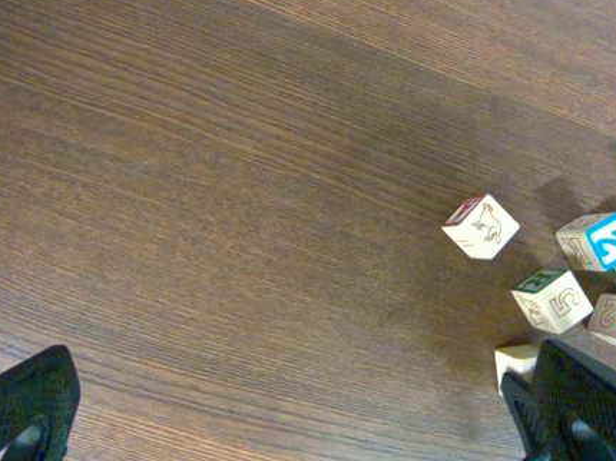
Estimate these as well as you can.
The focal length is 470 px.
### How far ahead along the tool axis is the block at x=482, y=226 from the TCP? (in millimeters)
187

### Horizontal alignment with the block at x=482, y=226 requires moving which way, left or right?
right

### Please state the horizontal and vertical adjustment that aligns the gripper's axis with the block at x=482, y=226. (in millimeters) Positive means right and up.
[109, -69]

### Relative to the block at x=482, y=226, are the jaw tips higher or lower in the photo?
lower

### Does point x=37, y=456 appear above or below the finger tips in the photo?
below

